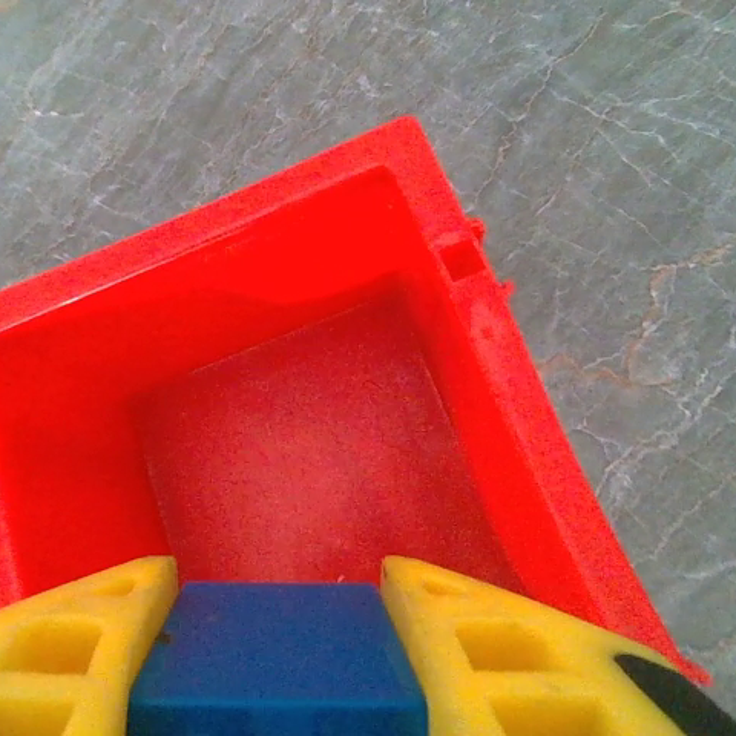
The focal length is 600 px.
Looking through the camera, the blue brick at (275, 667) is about 7 cm away.
